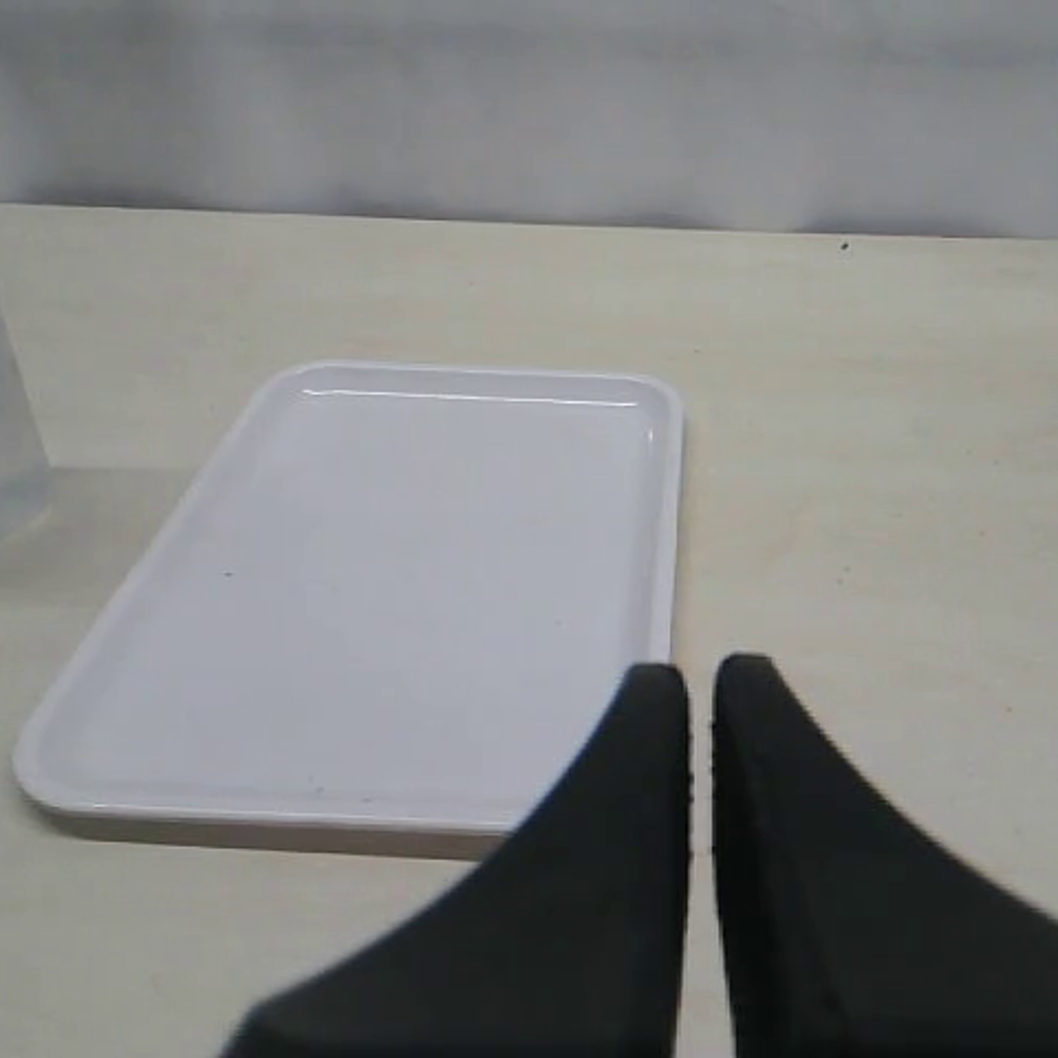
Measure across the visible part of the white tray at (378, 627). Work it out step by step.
Real size ≈ 20.2 cm
Edge pixels: (123, 585), (671, 611)
Size in the image = √((671 − 123)² + (611 − 585)²) = 549 px
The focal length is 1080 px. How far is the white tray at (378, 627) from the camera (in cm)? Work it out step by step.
Depth = focal length × real size / size in the image = 1080 × 20.2 / 549 = 39.7 cm
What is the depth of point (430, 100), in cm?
68.9
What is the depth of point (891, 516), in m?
0.47
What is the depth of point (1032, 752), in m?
0.36
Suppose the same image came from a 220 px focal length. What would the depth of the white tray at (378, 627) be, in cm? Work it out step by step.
Depth = focal length × real size / size in the image = 220 × 20.2 / 549 = 8.1 cm
